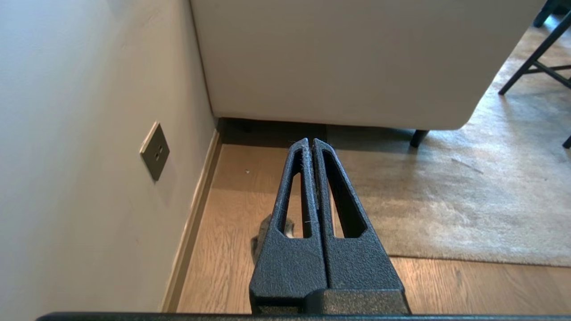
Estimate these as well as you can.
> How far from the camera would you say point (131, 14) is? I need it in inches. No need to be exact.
Somewhere near 18 in.
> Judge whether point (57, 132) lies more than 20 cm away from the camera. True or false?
True
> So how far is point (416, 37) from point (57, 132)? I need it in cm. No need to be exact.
I get 78 cm.
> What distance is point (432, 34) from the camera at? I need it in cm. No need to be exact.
Approximately 74 cm.
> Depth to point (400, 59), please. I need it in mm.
I'd say 792 mm.
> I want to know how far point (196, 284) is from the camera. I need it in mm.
That's 765 mm.
